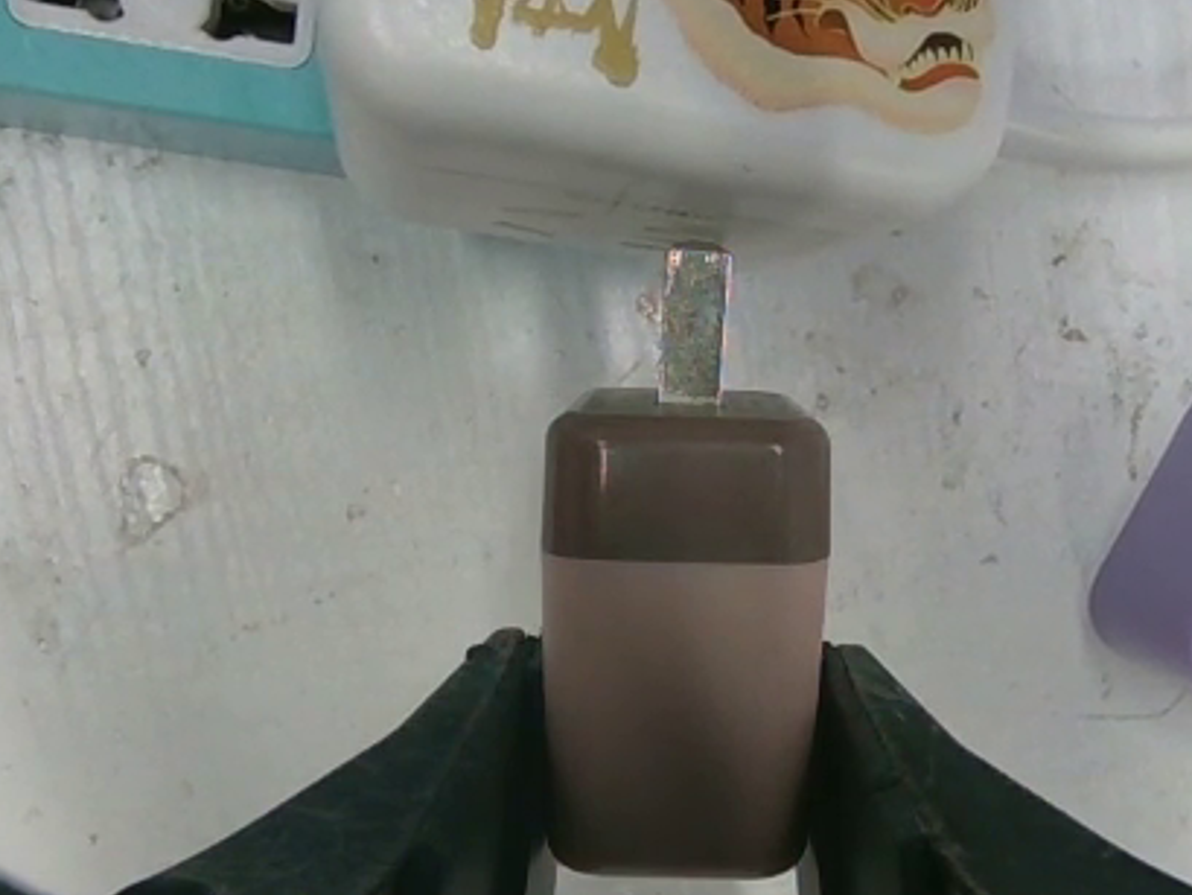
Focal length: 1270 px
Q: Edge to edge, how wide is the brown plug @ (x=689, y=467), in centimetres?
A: 2.6 centimetres
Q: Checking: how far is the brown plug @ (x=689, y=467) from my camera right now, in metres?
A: 0.113 metres
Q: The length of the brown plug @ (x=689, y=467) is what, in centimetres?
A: 6.0 centimetres
